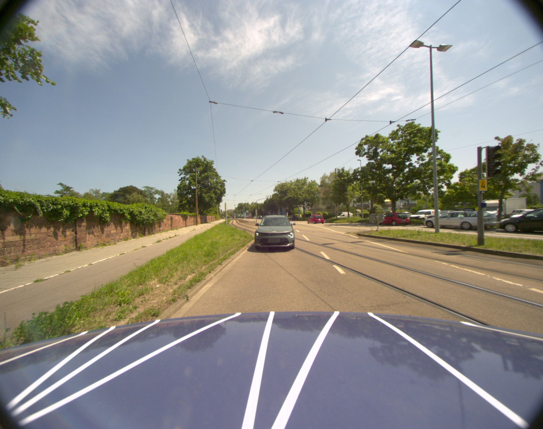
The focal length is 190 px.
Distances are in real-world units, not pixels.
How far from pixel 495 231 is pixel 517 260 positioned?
437 inches

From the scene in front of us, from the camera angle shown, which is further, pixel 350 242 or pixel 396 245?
pixel 350 242

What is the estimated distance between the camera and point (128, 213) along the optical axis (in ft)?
42.1

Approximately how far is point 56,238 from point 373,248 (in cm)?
1376

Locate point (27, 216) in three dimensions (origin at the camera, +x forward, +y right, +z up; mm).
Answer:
(6616, -8494, 19)

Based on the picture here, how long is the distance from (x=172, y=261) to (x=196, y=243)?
15.1 ft

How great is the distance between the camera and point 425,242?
8888 millimetres

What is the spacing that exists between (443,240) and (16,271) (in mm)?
15921

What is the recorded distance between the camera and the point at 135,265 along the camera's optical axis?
671cm

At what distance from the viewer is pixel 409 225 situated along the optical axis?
2061 cm

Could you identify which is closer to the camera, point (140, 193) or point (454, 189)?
point (454, 189)

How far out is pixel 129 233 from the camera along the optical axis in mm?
13430

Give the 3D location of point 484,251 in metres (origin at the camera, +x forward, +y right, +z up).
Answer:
(6.61, 7.36, -1.21)

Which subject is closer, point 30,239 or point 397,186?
point 30,239

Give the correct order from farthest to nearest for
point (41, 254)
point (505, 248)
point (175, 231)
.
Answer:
point (175, 231) → point (41, 254) → point (505, 248)

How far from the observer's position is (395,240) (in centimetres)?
992

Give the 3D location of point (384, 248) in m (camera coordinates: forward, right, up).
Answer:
(8.75, 5.13, -1.46)

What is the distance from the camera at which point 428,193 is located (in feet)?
78.2

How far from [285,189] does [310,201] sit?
472 inches

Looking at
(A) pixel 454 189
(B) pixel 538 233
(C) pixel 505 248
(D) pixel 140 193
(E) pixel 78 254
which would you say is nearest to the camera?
(C) pixel 505 248

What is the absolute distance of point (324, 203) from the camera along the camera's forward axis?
171 feet

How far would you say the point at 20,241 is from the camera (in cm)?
662

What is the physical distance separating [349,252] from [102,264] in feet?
31.6
